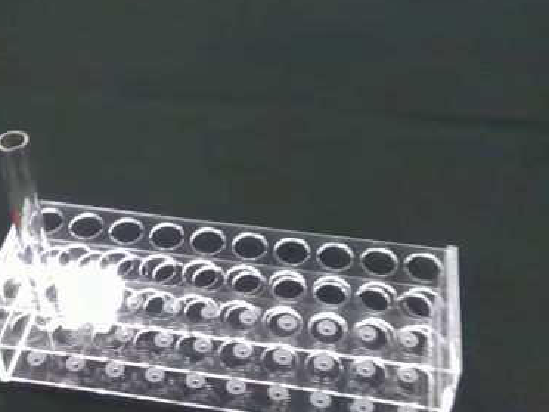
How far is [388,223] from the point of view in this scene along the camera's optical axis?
0.62 meters

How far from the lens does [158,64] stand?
735mm

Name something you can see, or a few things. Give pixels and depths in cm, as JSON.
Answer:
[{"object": "test tube", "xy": [18, 191], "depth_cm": 45.9}, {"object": "rack", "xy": [219, 319], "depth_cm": 51.9}]

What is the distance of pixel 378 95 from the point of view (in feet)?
2.35

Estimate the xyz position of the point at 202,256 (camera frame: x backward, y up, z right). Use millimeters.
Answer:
(-512, -29, -41)

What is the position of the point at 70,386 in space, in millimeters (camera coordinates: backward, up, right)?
(-518, -104, -117)

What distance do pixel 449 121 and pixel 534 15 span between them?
171mm

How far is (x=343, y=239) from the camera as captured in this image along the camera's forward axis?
529 millimetres

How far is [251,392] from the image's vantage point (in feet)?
1.70

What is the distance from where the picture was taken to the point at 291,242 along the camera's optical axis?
21.99 inches

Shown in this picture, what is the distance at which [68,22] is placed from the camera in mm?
774

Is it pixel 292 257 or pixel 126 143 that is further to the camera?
pixel 126 143

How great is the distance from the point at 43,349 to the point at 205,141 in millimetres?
216

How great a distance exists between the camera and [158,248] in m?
0.50

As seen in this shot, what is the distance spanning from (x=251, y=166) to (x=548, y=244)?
0.21 meters

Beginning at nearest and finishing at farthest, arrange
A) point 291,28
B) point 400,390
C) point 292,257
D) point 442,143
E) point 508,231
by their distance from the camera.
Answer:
point 400,390 → point 292,257 → point 508,231 → point 442,143 → point 291,28

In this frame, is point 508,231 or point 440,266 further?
point 508,231

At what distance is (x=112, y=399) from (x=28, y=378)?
5.1cm
